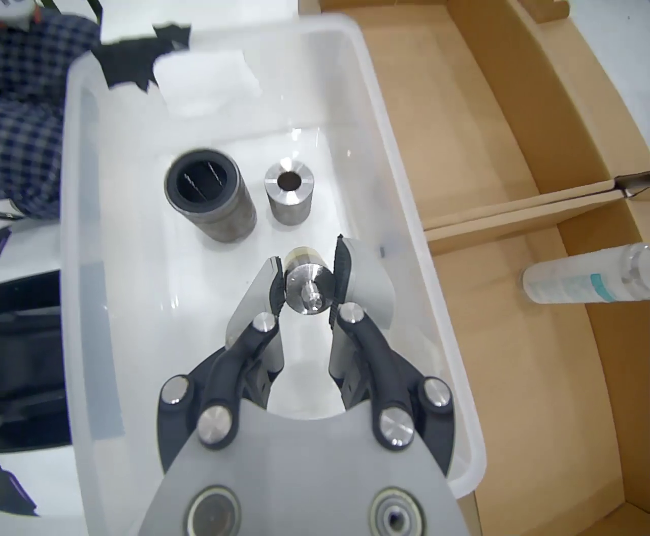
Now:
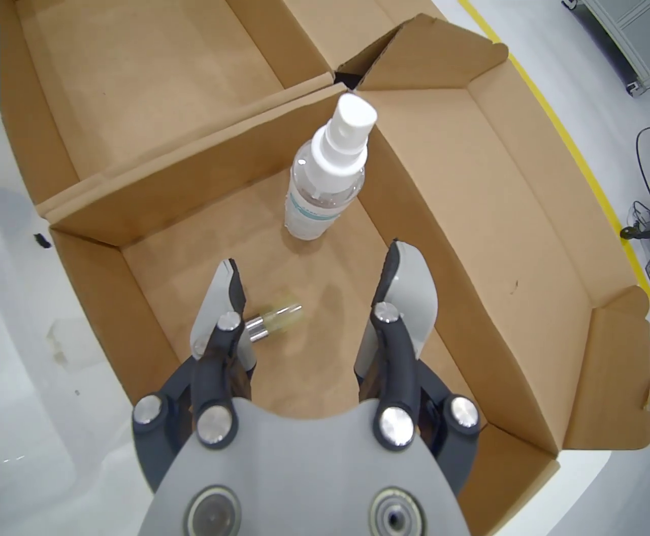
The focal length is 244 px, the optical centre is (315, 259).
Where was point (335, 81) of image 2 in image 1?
[614, 187]
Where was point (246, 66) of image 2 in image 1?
[500, 137]
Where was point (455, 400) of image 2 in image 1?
on the gripper
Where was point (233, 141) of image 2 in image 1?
[545, 214]
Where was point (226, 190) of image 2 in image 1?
[480, 240]
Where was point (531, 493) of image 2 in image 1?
out of view
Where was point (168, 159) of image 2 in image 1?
[506, 217]
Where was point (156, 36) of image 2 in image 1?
[431, 91]
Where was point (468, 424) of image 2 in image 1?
on the gripper
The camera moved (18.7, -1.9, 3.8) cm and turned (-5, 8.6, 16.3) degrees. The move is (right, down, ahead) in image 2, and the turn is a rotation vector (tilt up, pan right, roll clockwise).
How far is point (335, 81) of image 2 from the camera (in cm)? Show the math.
Same point in image 1: (614, 187)
Lens distortion: too large to triangulate
Depth by eye ≈ 17.1 cm
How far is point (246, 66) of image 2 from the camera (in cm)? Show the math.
Same point in image 1: (500, 137)
Lens distortion: too large to triangulate
Depth by eye ≈ 23.0 cm
